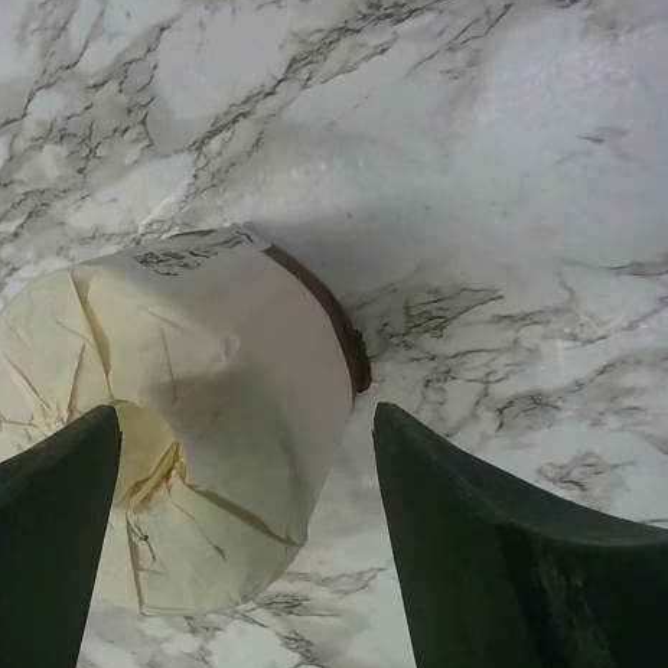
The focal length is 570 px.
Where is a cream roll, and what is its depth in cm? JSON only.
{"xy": [170, 455], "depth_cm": 18.0}
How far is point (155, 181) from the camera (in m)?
0.265
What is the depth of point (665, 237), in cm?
20.6
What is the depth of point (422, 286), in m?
0.239
